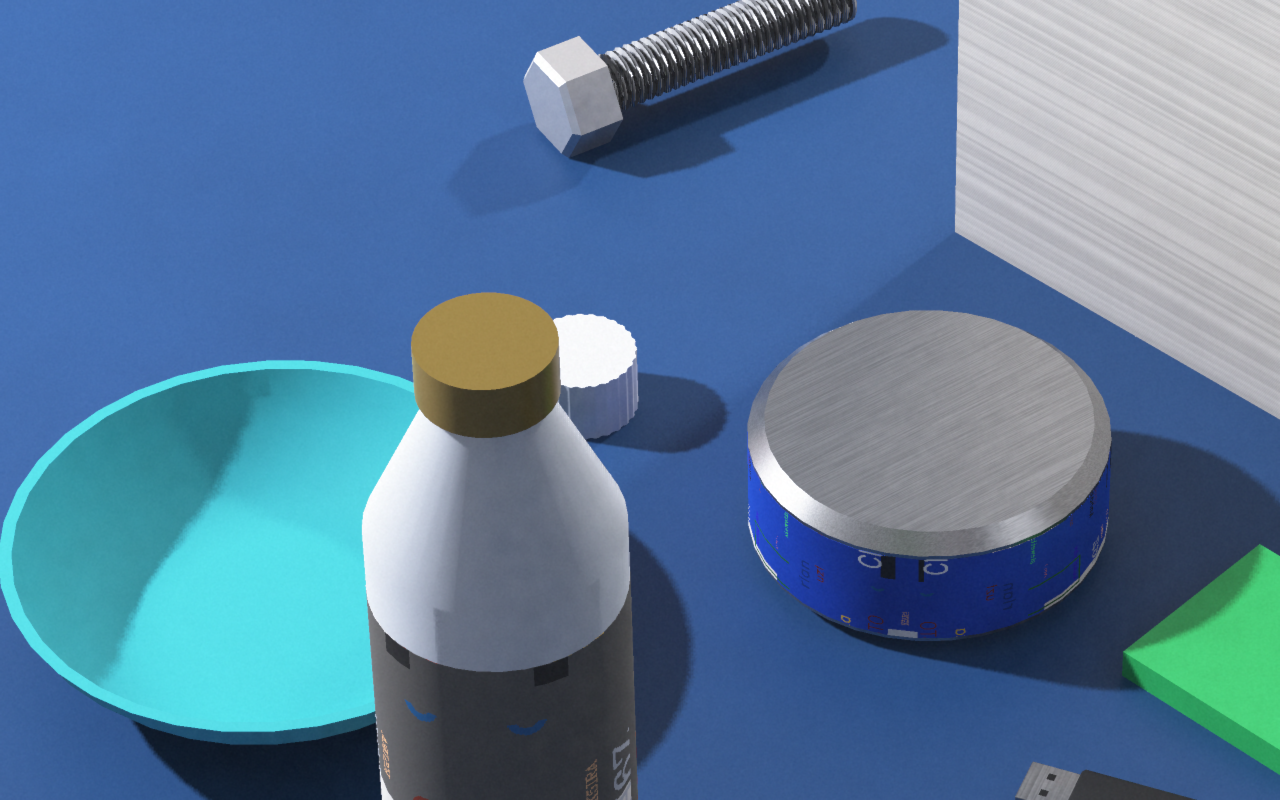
> Length of the straight line joining the can at pixel (928, 475) and the bolt at pixel (660, 63)? Roughly is fine. Tell me briefly.
approx 19 cm
> Compute the depth of the bowl at pixel (212, 550) in camera coordinates. Roughly is fine. Tell me briefly.
The depth is 134 cm.
> Could you estimate how far the cap at pixel (597, 374) is from the camera? Roughly is fine. Tell me briefly.
It's roughly 137 cm from the lens.
> From the camera, how far is the can at pixel (928, 475)? Roughly is fine. Tell me briefly.
Estimated at 131 cm.
> Need depth of the bolt at pixel (660, 63) from the camera. Roughly is fine. Tell me briefly.
The bolt at pixel (660, 63) sits about 146 cm away.
> Camera-to-point at (715, 140) range? Roughly is fine. Tell me briefly.
Its depth is about 146 cm.
> From where this photo was taken, how far away is the point at (1026, 733)? Roughly is fine. Tell me briefly.
Somewhere near 130 cm.
